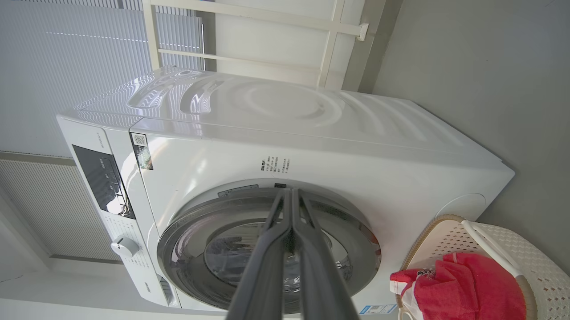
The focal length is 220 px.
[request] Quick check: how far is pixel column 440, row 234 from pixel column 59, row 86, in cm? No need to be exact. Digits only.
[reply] 179
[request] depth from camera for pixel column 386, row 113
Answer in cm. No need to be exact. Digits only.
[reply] 55
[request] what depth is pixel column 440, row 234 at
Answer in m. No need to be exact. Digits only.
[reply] 0.44
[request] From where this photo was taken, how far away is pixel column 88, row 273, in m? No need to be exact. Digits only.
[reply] 1.64
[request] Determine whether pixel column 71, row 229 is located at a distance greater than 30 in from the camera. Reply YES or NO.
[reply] YES
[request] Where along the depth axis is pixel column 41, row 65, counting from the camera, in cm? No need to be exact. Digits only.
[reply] 108
